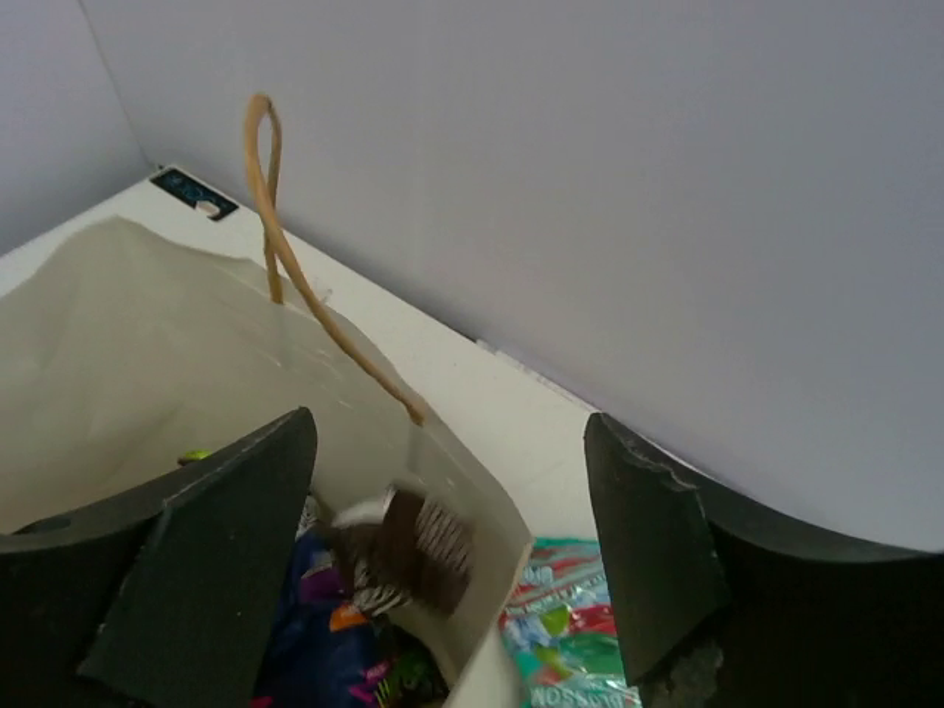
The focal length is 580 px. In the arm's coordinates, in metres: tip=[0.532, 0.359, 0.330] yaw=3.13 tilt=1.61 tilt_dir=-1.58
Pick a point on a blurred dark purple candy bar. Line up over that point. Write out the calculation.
Blurred dark purple candy bar: at (415, 553)
Spot straight below the gripper: (434, 578)
Error right in the picture ≈ -0.008 m
Error up in the picture ≈ 0.011 m
Picture right, in the arm's axes = (cos(yaw), sin(yaw)) = (cos(3.13), sin(3.13)) = (-1.000, 0.012)
Picture up, in the arm's axes = (-sin(yaw), cos(yaw)) = (-0.012, -1.000)
Move = error right · picture right + error up · picture up = -0.008 · (-1.000, 0.012) + 0.011 · (-0.012, -1.000) = (0.008, -0.011) m
New position = tip + move = (0.532, 0.359) + (0.008, -0.011) = (0.540, 0.348) m
Distance to move = √(0.008² + (-0.011)²) = 0.014 m
Lined up before the move (within 0.02 m)? 0.014 < 0.02, so yes
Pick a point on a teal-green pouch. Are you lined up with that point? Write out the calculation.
Teal-green pouch: at (567, 634)
Spot straight below the gripper: (434, 578)
Error right in the picture ≈ 0.092 m
Error up in the picture ≈ 0.029 m, ignoring height (the point only appears below the landing spot because of the viewpoint)
Picture right, in the arm's axes = (cos(yaw), sin(yaw)) = (cos(3.13), sin(3.13)) = (-1.000, 0.012)
Picture up, in the arm's axes = (-sin(yaw), cos(yaw)) = (-0.012, -1.000)
Move = error right · picture right + error up · picture up = 0.092 · (-1.000, 0.012) + 0.029 · (-0.012, -1.000) = (-0.092, -0.028) m
New position = tip + move = (0.532, 0.359) + (-0.092, -0.028) = (0.440, 0.331) m
Distance to move = √((-0.092)² + (-0.028)²) = 0.096 m
Lined up (within 0.02 m)? 0.096 ≥ 0.02, so no
